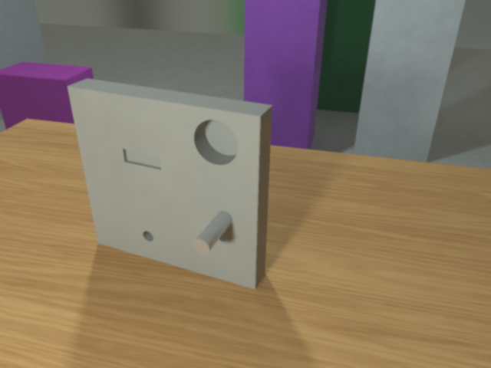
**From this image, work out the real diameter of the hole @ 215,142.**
About 4 centimeters.

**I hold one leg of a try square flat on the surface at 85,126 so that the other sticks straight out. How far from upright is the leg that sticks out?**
About 90°.

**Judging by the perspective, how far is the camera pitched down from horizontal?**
About 29°.

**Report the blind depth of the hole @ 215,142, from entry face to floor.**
About 2 centimeters.

